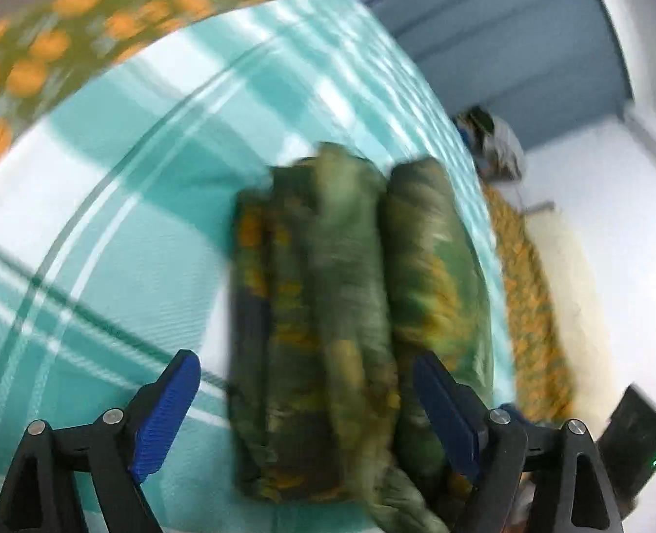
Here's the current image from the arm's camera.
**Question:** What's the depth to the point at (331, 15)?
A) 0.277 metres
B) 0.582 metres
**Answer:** B

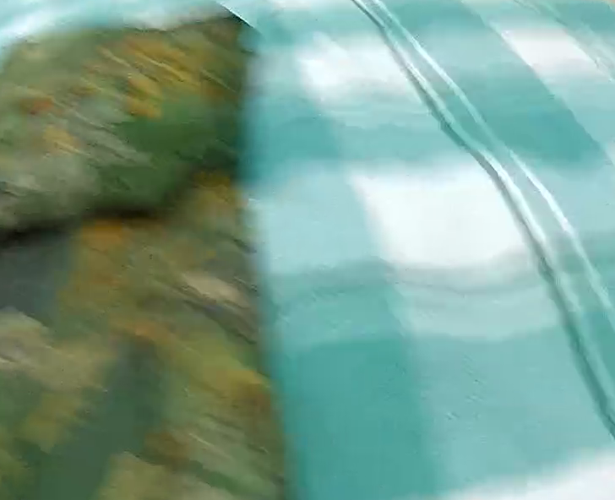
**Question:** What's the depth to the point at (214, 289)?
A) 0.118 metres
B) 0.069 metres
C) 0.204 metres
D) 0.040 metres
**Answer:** C

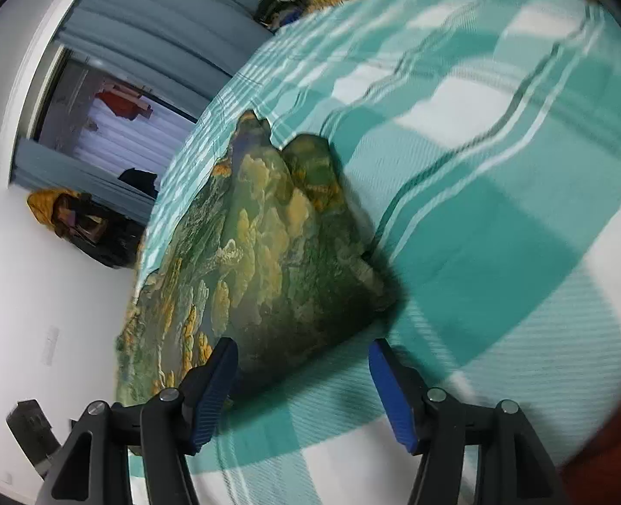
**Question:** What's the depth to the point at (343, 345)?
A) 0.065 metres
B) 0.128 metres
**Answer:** B

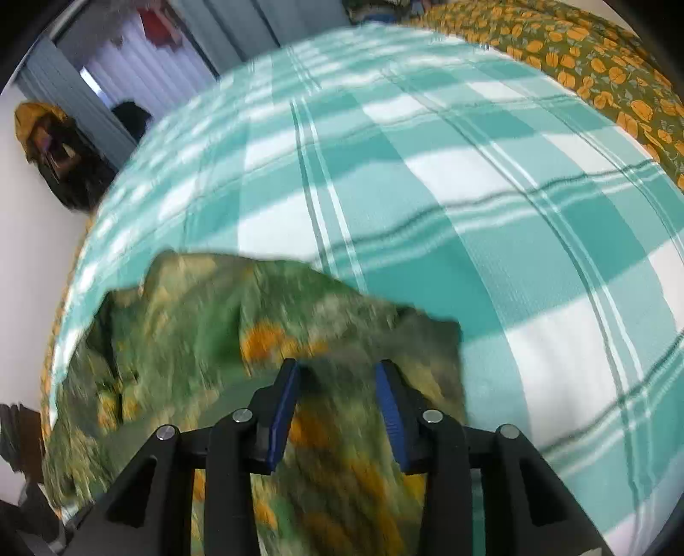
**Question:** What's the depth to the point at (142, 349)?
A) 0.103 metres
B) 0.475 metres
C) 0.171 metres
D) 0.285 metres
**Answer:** C

